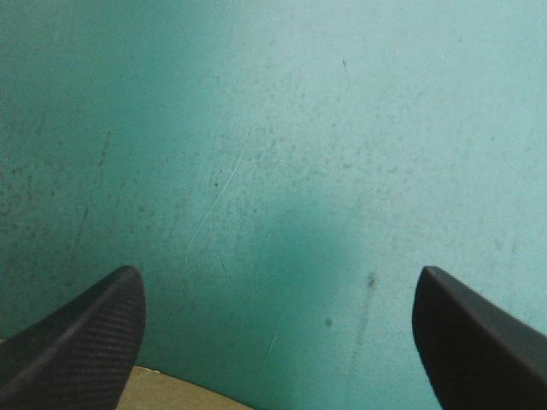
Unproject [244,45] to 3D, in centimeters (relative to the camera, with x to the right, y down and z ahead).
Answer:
(-1.9, -9.4, 28.4)

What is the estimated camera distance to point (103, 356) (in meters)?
0.097

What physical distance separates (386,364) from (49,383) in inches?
9.27

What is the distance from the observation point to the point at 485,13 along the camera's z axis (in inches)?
10.89

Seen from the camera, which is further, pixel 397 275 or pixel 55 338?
pixel 397 275

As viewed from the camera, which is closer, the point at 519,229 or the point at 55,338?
the point at 55,338

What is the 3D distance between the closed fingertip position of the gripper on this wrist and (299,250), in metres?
0.153

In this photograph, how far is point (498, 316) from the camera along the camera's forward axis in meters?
0.091

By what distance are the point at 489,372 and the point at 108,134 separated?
26.2 cm

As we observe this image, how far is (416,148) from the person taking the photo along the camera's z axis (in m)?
0.274

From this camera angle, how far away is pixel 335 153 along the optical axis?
0.907ft

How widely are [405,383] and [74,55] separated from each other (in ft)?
0.998

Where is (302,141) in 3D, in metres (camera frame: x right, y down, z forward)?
(0.020, -0.029, 0.278)

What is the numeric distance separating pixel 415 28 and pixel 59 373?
277 millimetres

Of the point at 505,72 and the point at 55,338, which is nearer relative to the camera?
the point at 55,338

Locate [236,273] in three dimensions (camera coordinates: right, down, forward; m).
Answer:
(-0.024, 0.058, 0.276)

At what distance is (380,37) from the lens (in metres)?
0.279

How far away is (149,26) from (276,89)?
96 mm

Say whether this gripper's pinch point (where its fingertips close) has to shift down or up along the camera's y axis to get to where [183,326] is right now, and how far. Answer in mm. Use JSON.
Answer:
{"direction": "down", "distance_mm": 60}

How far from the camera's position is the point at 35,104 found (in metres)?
0.288

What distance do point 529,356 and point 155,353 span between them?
246 mm

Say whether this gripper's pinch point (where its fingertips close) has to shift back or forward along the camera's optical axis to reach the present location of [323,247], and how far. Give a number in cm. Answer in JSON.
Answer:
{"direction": "forward", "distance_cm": 15.1}

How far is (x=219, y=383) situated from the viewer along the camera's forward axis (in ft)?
0.892

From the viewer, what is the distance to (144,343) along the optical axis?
276mm

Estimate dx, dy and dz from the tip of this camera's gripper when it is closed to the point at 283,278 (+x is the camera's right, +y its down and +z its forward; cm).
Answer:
(0.5, 2.8, 15.2)
